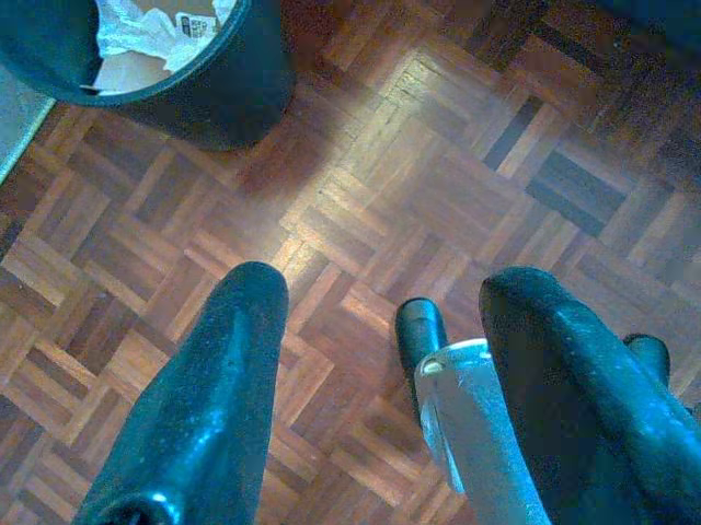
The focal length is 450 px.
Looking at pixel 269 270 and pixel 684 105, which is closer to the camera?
pixel 269 270

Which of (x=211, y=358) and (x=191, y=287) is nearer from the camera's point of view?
(x=211, y=358)

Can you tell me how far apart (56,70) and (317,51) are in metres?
0.347

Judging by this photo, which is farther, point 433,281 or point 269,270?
point 433,281

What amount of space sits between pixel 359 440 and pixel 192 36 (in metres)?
0.595

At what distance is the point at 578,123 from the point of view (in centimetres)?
63.4

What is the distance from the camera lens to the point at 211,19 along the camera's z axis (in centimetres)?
55.1

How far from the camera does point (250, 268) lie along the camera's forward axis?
0.092m

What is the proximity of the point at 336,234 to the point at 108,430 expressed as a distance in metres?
0.467

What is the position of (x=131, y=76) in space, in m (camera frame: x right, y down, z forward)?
(-0.266, -0.230, 0.537)

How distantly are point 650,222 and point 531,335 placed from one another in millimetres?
679

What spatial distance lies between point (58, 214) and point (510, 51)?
74.3 centimetres

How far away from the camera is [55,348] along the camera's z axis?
0.694m

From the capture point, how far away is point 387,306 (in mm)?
650

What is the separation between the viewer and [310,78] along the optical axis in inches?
26.26

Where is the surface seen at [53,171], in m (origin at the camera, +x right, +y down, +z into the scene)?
(-0.473, -0.147, 0.701)

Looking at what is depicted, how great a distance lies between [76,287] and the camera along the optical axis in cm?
69.4

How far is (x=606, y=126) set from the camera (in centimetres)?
63.1

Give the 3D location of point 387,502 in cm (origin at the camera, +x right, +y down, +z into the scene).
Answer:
(5.5, 35.2, 64.3)

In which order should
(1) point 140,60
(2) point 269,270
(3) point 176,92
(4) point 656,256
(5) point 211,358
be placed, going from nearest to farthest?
1. (5) point 211,358
2. (2) point 269,270
3. (3) point 176,92
4. (1) point 140,60
5. (4) point 656,256

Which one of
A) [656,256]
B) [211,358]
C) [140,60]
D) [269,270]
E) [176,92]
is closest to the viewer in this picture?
[211,358]

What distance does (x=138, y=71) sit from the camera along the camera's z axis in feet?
1.771

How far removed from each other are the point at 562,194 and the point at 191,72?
1.692ft
